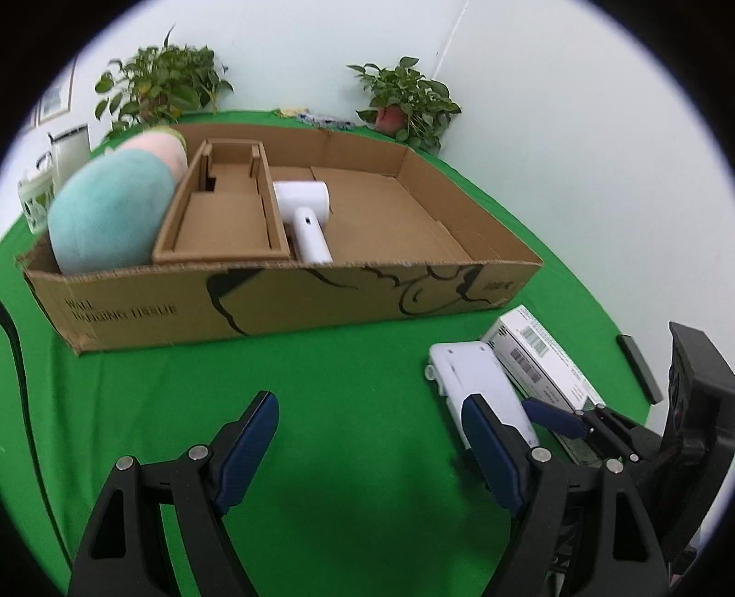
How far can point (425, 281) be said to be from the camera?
204 millimetres

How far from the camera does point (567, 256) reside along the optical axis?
58.8 cm

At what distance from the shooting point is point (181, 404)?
13.6 centimetres

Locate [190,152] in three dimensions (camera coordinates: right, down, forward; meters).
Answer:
(-0.274, -0.253, 0.312)

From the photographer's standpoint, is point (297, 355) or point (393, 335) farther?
point (393, 335)

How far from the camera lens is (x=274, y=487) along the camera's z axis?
0.413 feet

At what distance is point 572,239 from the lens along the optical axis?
56.7 centimetres

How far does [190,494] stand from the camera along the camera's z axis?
51mm

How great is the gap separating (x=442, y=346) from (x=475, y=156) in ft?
2.940

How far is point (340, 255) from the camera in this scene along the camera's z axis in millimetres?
276

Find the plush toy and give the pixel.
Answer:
(110, 216)

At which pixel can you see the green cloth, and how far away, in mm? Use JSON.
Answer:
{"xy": [349, 413], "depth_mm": 172}

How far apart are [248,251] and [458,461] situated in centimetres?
18.6

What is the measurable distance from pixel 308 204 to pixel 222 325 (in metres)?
0.140

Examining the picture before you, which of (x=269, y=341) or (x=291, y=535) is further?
(x=269, y=341)

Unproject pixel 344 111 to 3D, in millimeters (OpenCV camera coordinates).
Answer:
(-106, -887, 973)

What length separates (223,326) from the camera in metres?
0.163

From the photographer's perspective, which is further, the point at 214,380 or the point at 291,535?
the point at 214,380

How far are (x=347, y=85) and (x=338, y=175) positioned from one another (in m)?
0.860
